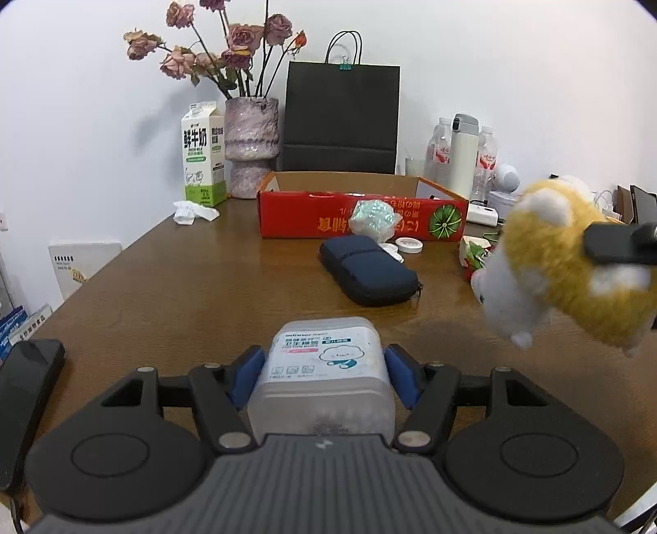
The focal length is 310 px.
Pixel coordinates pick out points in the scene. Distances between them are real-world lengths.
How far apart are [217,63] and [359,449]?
28.52 inches

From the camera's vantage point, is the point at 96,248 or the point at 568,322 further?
the point at 96,248

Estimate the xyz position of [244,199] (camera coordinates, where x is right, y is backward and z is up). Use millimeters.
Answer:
(-186, -666, 173)

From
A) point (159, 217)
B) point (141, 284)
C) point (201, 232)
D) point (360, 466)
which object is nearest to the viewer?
point (360, 466)

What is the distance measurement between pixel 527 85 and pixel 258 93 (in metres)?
0.75

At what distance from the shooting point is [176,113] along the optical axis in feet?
2.21

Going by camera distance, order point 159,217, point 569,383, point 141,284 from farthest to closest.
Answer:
point 159,217 → point 141,284 → point 569,383

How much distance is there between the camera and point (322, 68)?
1.838 ft

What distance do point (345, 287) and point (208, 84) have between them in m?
0.69

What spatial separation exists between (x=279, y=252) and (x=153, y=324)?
199 millimetres

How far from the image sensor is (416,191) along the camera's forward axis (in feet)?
2.09

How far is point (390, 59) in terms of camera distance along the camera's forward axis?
0.62 m

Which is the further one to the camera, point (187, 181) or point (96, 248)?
point (96, 248)

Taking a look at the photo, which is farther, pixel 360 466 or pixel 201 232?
pixel 201 232

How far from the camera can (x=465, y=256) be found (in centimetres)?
37.6

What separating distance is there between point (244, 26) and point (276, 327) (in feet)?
1.81

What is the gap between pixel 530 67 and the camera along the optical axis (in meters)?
0.59

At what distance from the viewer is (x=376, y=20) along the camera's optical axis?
22.46 inches

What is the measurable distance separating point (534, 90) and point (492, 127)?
0.684 feet

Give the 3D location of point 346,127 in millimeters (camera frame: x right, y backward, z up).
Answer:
(43, -611, 321)

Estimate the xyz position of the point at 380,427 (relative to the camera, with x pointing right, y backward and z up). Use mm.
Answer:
(20, -105, -57)

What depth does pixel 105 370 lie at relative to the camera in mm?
192

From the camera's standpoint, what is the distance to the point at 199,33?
0.57m
